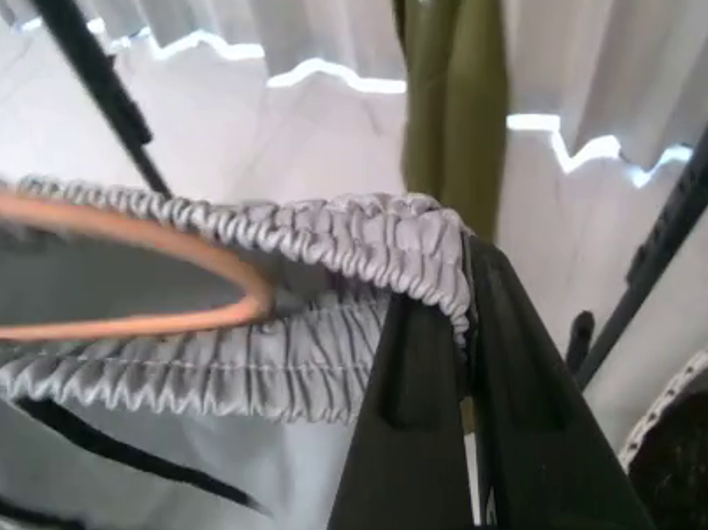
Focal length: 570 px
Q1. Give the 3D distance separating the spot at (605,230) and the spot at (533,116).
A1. 0.36 m

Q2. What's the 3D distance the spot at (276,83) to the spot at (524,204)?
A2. 0.76 m

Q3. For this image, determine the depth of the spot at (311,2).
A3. 1.43 m

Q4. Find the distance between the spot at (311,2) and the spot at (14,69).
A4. 0.93 m

